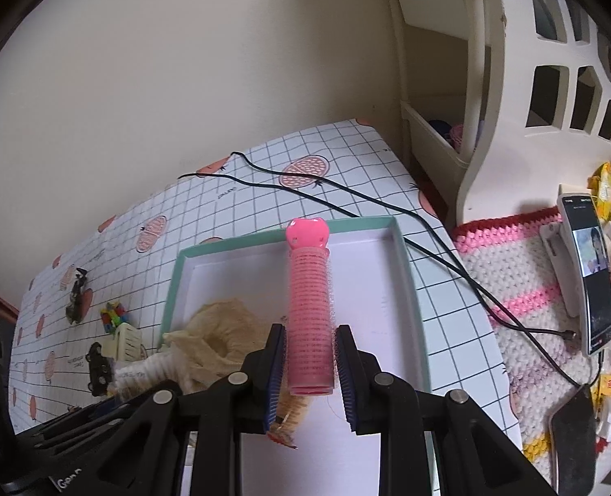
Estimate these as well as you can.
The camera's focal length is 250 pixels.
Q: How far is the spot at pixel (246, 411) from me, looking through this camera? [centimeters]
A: 6.5 cm, roughly.
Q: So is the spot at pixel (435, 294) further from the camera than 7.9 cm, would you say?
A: yep
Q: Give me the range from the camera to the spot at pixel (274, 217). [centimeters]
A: It's roughly 29.4 cm from the lens.
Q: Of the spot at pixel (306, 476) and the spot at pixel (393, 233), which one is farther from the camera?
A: Looks like the spot at pixel (393, 233).
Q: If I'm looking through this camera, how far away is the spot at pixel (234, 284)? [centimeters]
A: It's about 25.0 cm away.
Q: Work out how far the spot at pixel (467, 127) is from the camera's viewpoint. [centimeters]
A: Maybe 22.1 cm.
